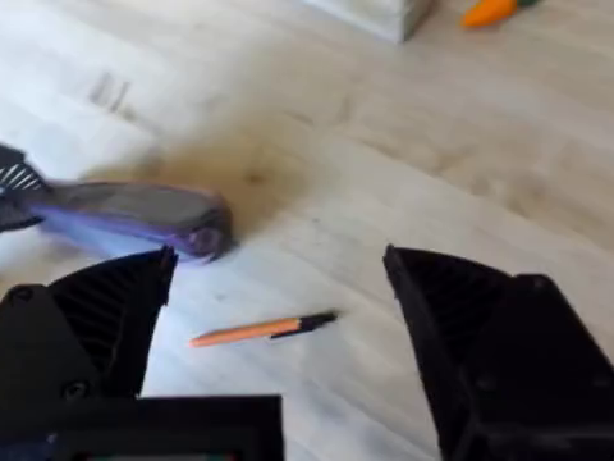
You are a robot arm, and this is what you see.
(1) Depth to the bag near (132, 213), please.
Options: 0.404 m | 0.192 m
Solution: 0.404 m
(2) Depth to the pen near (261, 332), please.
Options: 0.447 m | 0.223 m
Solution: 0.447 m
(3) Depth to pixel (358, 258), please.
Options: 0.234 m | 0.453 m
Solution: 0.453 m
(4) Depth to pixel (393, 147), please.
Options: 1.993 m | 0.473 m | 0.971 m | 4.088 m
Solution: 0.473 m
(5) Depth to pixel (448, 33), please.
Options: 4.713 m | 1.049 m | 0.495 m | 2.224 m
Solution: 0.495 m
(6) Depth to pixel (280, 51), please.
Options: 0.518 m | 1.936 m | 1.001 m | 0.268 m
Solution: 0.518 m
